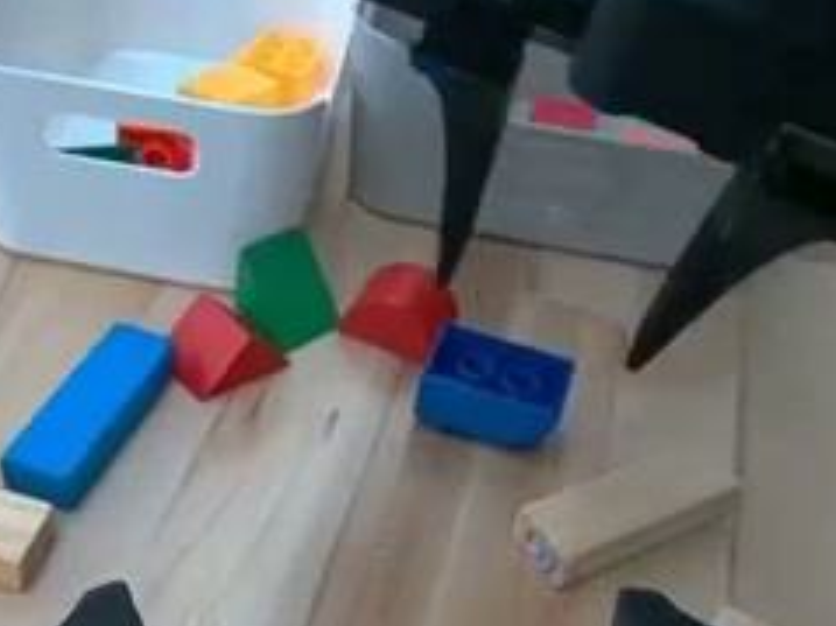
### Give me the range from the camera to the green block at <281, 299>. Report lengths in inches. Number only.
16

### is the green block at <281, 299> thinner than 3 in across
yep

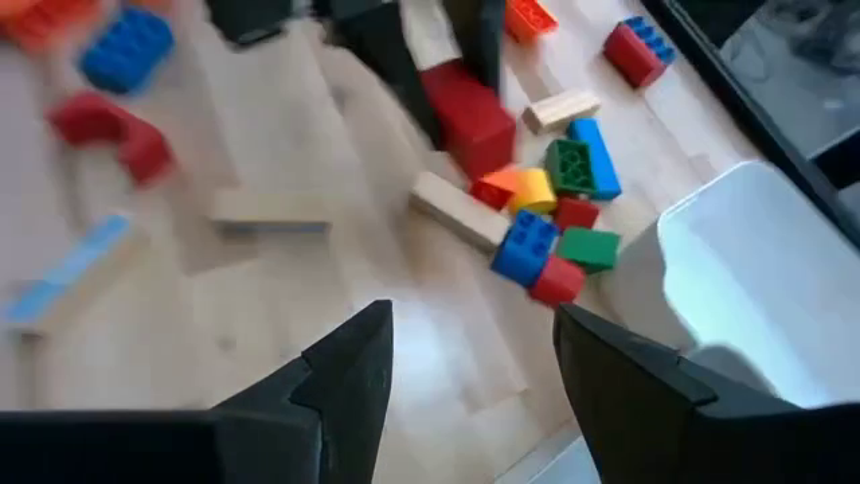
### Give me the range from the camera to the orange block at <530, 22>. Report lengths in inches. Number only.
17

### is the red block at <479, 127> thinner than 3 in across
yep

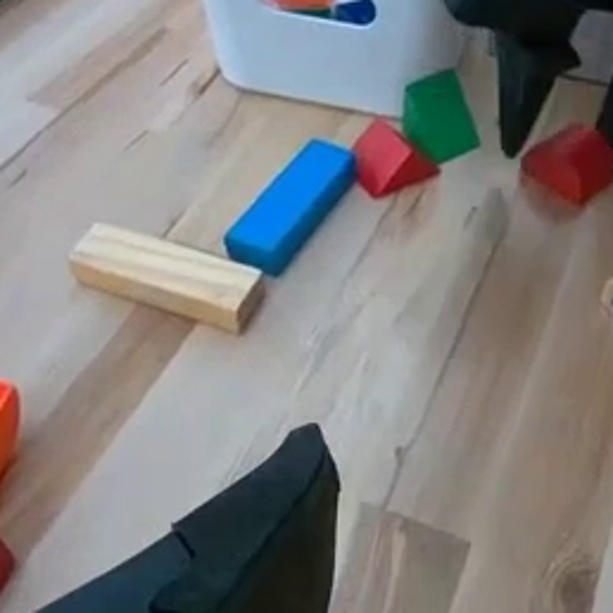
### Give me the range from the camera to the green block at <435, 115>. Report lengths in inches. Number only.
15

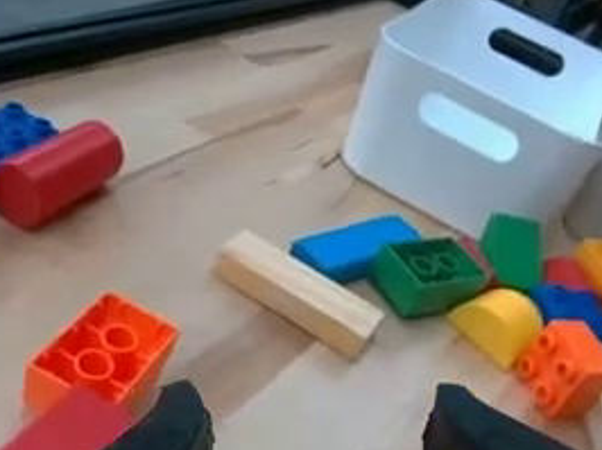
### Give me the range from the camera to the orange brick at <564, 367>. Report lengths in inches. Number only.
13

